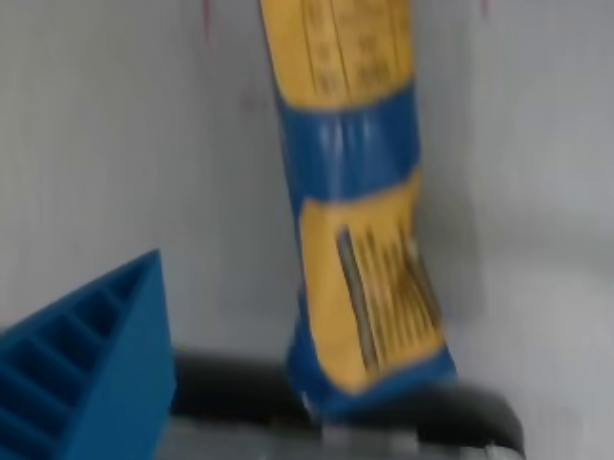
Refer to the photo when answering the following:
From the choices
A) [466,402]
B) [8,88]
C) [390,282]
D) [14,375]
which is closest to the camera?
[14,375]

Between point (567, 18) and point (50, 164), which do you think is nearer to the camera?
point (567, 18)

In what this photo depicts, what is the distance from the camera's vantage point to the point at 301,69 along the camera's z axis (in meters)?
0.243

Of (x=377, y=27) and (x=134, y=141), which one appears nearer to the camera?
(x=377, y=27)

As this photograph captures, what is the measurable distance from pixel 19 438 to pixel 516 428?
215 millimetres

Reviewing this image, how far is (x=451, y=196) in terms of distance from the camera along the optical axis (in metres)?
0.287

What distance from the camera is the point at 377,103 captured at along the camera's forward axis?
24.5cm

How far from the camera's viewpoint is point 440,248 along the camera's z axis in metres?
0.292

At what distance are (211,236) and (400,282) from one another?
2.18 inches

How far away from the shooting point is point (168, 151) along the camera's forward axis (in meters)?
0.286

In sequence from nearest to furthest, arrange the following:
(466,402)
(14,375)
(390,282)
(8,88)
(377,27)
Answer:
(14,375)
(377,27)
(390,282)
(8,88)
(466,402)

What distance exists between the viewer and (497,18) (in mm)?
270

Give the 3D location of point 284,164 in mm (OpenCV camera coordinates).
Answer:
(-5, -15, 265)

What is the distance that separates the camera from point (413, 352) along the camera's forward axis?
27.5 cm

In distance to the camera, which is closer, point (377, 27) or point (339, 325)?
point (377, 27)

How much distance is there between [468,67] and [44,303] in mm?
124

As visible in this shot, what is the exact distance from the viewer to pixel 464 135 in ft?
0.921

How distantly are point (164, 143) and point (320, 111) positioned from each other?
5.5cm

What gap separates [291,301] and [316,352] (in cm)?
2.8

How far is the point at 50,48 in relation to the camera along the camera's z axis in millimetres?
279

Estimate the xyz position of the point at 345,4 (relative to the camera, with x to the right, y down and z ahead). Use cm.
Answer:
(0.8, -4.6, 23.5)

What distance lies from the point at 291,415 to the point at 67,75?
103mm

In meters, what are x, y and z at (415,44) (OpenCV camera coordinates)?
(0.026, -0.044, 0.273)
